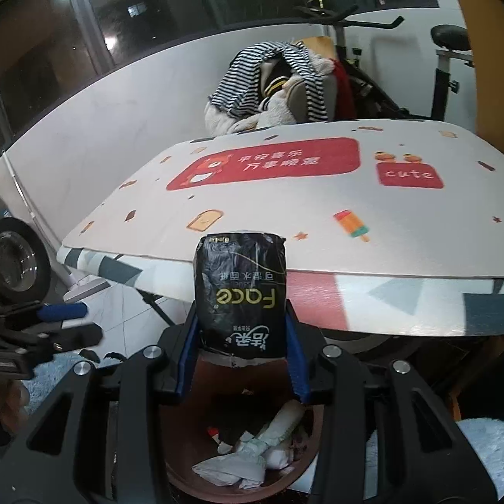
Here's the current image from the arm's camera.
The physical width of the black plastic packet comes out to 0.041 m.
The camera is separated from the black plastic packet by 0.106 m.
